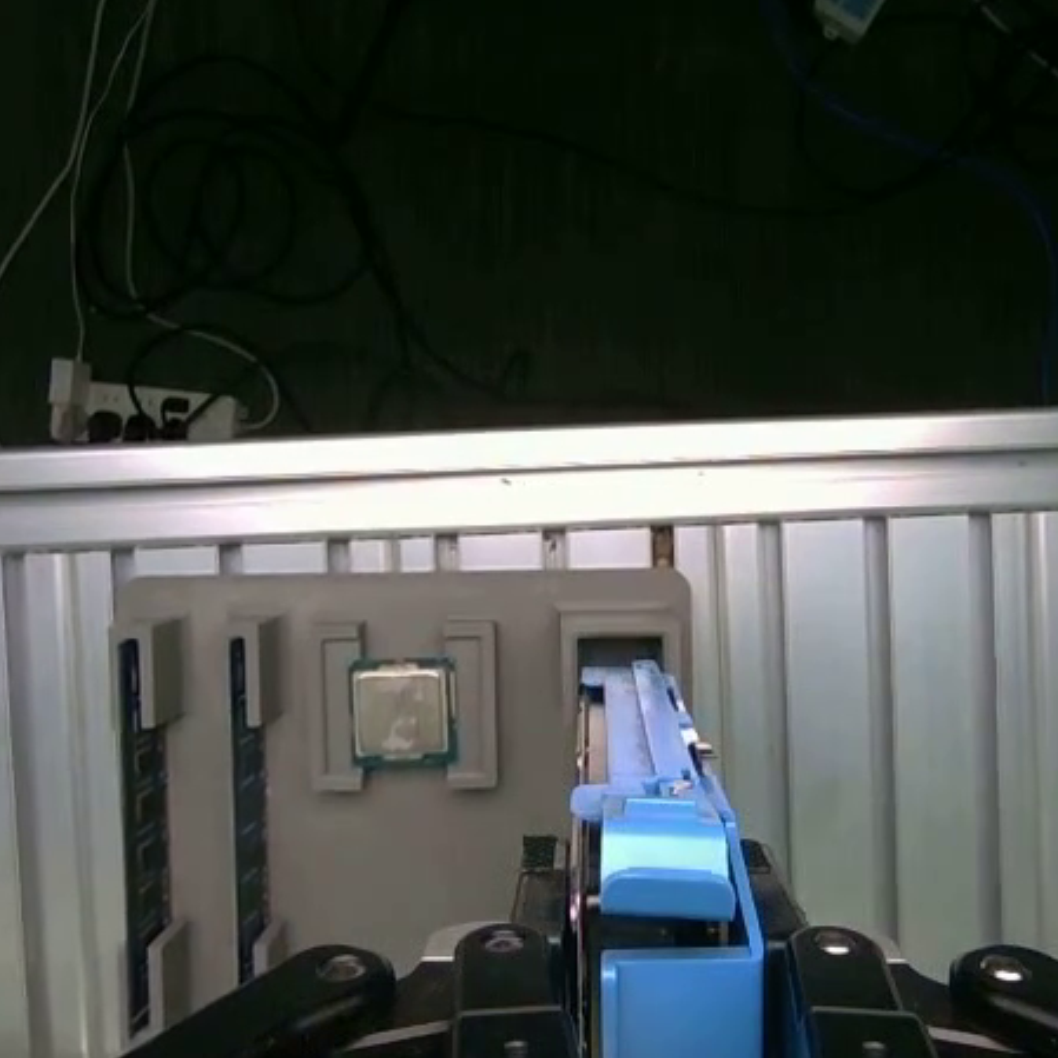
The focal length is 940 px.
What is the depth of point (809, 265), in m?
1.179
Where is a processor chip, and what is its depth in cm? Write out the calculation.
Location: (404, 712)
Endpoints: (401, 661), (403, 765)
Apparent size = sqrt((403 - 401)**2 + (765 - 661)**2) = 104 px
Real size ~ 3.7 cm
Depth = focal length * real size / apparent size = 940 * 3.7 / 104 = 33.4 cm
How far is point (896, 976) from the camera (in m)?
0.109
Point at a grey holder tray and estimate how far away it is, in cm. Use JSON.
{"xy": [517, 613], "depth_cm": 33.8}
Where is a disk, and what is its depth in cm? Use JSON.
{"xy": [642, 731], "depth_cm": 19.6}
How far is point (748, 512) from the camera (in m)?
0.348
